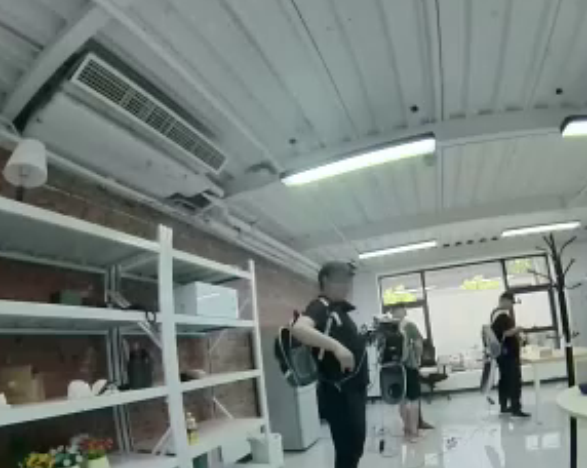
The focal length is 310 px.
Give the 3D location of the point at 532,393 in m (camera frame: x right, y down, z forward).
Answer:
(3.819, 2.310, 3.569)

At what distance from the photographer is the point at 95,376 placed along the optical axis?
1821 mm

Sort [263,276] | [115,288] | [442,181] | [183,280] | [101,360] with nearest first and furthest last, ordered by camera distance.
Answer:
[101,360]
[115,288]
[183,280]
[442,181]
[263,276]

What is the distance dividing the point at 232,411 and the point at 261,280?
1.834 metres

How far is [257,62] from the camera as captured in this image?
6.615 feet

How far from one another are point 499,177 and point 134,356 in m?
3.932

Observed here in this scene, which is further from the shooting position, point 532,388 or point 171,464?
point 532,388

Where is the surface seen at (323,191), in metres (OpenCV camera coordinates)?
(0.330, -0.484, 3.665)

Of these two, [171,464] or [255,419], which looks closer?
[171,464]

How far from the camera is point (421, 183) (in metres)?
3.500

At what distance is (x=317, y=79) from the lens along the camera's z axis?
216.0 cm

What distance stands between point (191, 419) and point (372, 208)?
3.298 meters

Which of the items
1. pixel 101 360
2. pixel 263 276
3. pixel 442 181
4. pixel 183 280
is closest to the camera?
pixel 101 360

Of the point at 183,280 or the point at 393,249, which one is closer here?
the point at 183,280

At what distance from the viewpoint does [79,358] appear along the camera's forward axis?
177.3 centimetres

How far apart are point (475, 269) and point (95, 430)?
5.948m

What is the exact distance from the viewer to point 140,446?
1.778 m

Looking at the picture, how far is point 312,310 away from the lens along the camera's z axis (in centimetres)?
190.6

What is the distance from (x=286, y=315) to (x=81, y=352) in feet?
10.384

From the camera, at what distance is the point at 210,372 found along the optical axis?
108.65 inches

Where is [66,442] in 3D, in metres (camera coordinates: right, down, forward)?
(-1.457, 1.115, 1.436)

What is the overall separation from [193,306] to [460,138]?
2370 mm

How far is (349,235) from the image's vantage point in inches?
180.00
